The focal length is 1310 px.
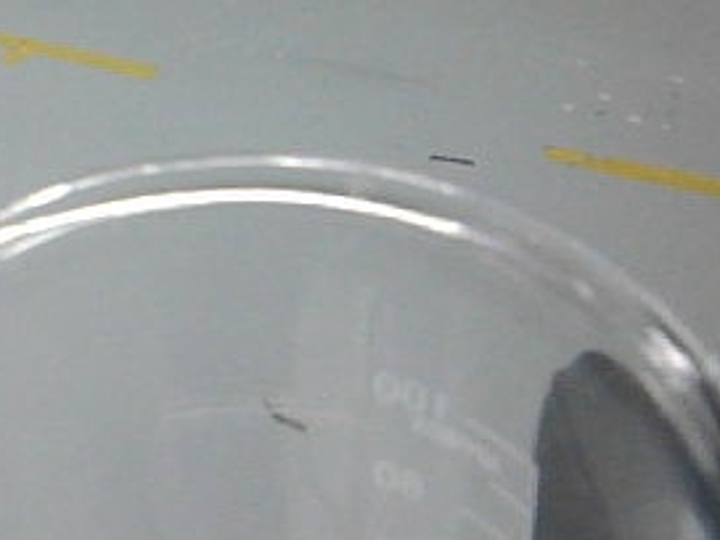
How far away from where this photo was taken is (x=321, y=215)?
11.6 cm

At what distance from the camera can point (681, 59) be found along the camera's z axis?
91.72 inches

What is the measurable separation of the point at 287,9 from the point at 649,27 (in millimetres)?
670

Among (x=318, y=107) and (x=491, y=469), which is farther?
(x=318, y=107)

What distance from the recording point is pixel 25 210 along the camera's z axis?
12.2cm

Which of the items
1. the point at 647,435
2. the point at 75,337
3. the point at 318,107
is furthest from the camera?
the point at 318,107

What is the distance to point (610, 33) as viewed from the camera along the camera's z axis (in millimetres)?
2402

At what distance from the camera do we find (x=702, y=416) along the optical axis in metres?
0.103

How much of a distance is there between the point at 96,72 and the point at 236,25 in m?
0.302

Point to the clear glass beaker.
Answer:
(247, 403)

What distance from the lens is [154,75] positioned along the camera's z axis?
2217 mm

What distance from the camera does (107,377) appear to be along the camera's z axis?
0.166 metres

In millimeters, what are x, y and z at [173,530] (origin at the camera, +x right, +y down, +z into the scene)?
(-30, 41, 213)

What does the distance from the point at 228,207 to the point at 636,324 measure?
3.6 centimetres

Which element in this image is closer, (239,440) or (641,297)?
(641,297)

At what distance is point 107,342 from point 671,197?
192.0cm

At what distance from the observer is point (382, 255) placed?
0.381 ft

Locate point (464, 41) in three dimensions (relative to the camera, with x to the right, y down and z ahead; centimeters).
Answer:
(19.0, -41.6, 236.4)
